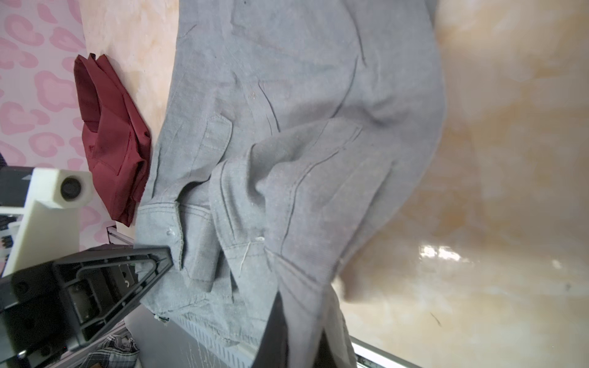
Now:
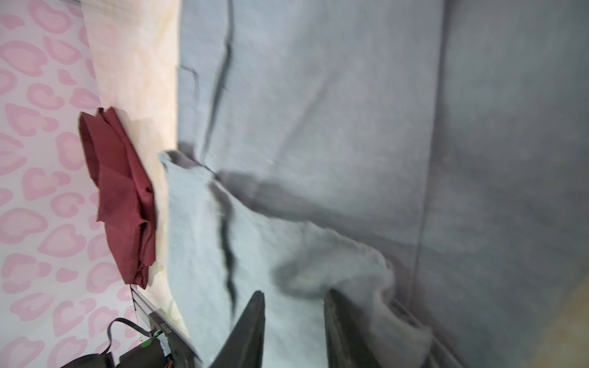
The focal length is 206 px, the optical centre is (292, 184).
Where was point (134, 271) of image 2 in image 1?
[122, 208]
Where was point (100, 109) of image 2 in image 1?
[92, 55]
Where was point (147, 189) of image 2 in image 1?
[145, 133]
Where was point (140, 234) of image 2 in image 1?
[136, 172]
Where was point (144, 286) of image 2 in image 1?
[128, 224]
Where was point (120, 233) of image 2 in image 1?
[111, 172]
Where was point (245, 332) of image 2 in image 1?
on the gripper
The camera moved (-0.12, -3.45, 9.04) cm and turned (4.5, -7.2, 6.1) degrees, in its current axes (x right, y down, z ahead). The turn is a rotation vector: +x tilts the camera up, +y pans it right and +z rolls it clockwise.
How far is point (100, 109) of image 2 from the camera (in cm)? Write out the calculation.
In image 1: (92, 55)
Lens distortion: small, but non-square pixels can throw off triangulation
Depth by eye ~ 41.5 cm
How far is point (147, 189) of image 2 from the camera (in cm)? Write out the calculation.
In image 1: (145, 133)
Lens distortion: small
Corrected for the turn = (145, 133) rotated by (-4.5, 7.2, -6.1) degrees = (179, 166)
Shift in x = 179 - 147 = 32 px
Pixels from centre = 179 - 292 = -113 px
Depth = (focal length * move right - pixels from centre * move ahead) / shift = (206 * (-0.12) - (-113) * 9.04) / 32 = (-24.72 - (-1021.52)) / 32 = 996.8 / 32 = 31.1 cm
